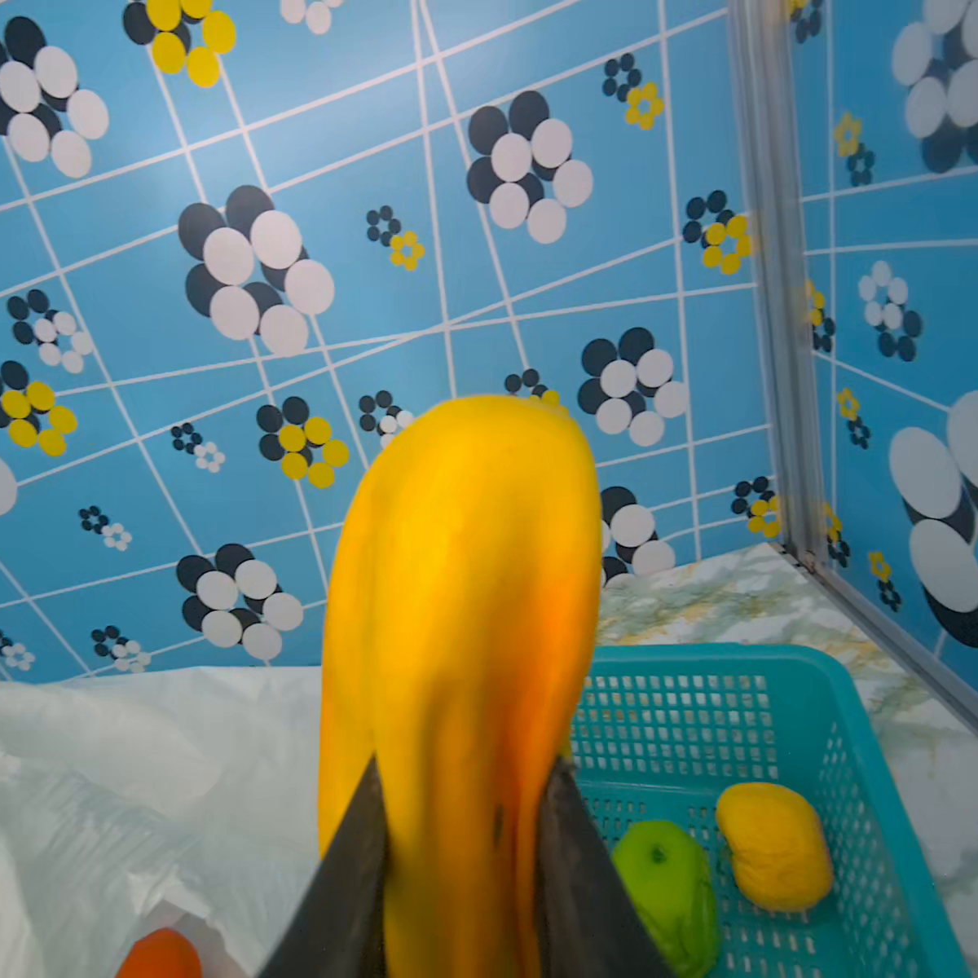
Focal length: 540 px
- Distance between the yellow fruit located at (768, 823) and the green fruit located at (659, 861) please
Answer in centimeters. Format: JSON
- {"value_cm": 7}
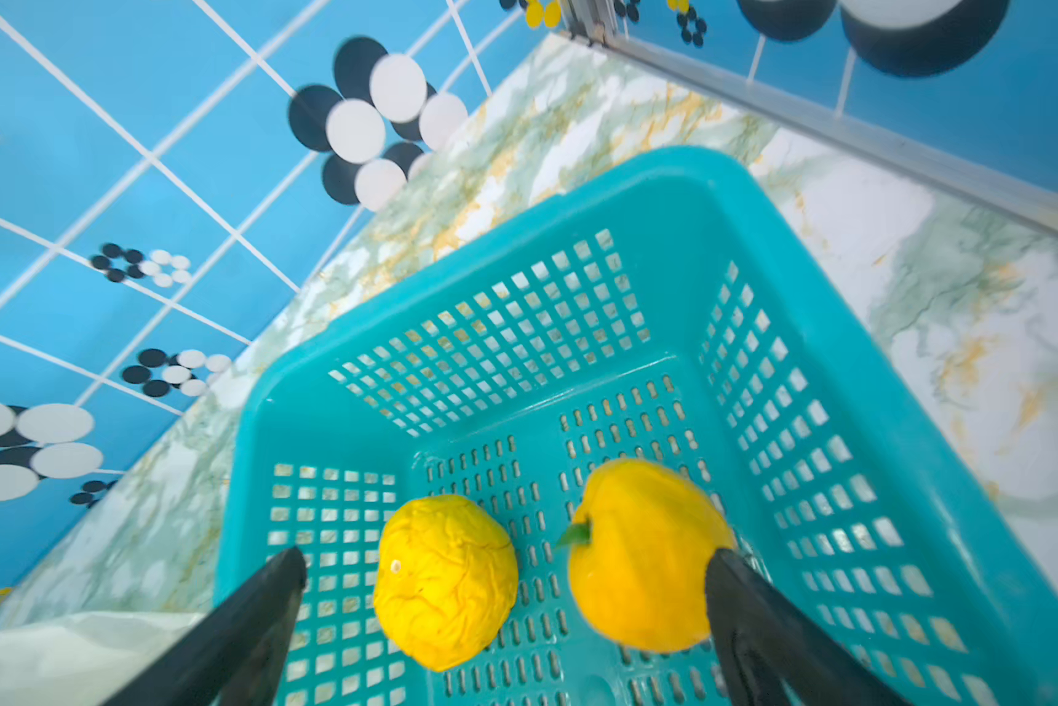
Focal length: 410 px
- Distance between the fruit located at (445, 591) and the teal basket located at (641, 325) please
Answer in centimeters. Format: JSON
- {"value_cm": 15}
